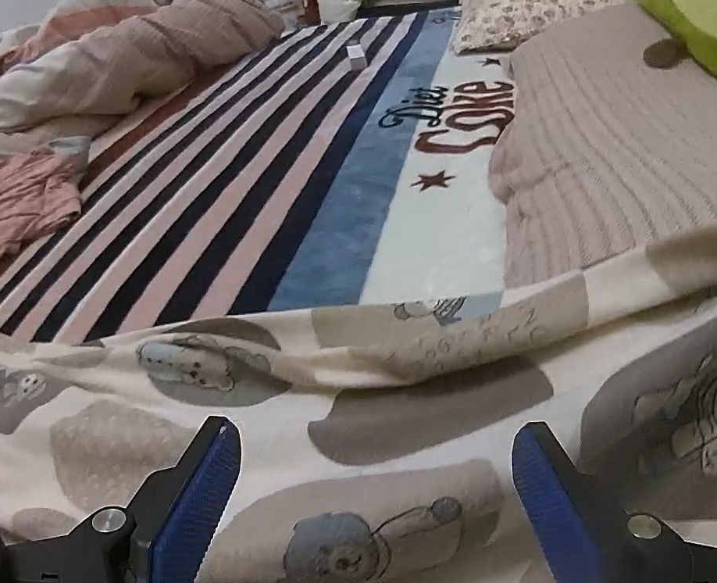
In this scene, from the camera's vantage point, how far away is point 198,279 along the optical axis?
390 mm

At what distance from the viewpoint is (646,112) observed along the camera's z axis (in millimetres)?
317

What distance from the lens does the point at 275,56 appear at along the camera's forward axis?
0.98 metres

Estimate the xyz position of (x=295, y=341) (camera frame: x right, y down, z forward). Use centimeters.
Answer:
(-3.7, 2.9, 27.9)

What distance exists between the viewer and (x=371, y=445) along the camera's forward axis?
203 mm

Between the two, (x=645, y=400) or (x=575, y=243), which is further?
(x=575, y=243)

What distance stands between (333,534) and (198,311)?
23.8cm

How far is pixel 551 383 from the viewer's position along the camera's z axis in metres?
0.18

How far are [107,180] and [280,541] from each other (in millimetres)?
625

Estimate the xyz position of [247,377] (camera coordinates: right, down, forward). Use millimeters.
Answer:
(-65, 50, 270)

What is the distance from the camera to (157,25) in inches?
31.56

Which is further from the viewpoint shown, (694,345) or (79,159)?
(79,159)

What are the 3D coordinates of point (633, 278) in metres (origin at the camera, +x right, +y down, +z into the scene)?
(0.116, -0.006, 0.180)

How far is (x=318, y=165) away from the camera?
1.683ft

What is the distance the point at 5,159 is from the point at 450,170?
0.67m

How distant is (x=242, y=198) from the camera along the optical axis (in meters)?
0.49

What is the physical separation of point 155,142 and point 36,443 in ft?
1.94

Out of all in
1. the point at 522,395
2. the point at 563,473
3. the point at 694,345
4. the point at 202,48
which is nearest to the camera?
the point at 563,473

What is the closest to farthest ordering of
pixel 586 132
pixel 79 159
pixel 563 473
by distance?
pixel 563 473 < pixel 586 132 < pixel 79 159

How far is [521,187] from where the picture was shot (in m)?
0.34

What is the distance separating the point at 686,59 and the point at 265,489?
1.774 feet

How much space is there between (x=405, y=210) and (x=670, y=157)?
224 millimetres

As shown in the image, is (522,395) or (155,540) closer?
(155,540)
